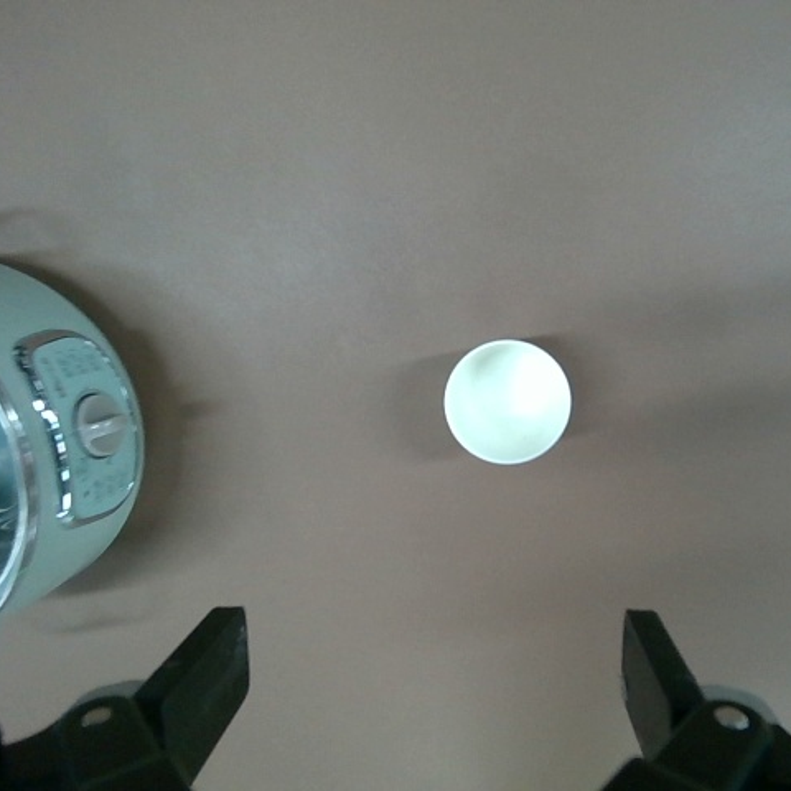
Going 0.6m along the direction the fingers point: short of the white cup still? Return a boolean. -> False
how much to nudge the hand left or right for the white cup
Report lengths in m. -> 0.032m to the right
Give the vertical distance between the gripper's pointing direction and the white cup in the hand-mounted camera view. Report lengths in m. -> 0.043m up
